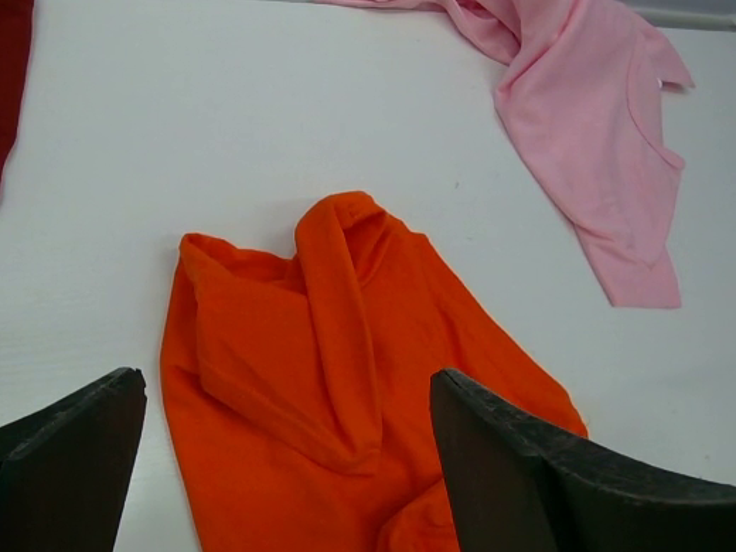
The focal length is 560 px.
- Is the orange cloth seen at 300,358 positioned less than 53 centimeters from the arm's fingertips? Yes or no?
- Yes.
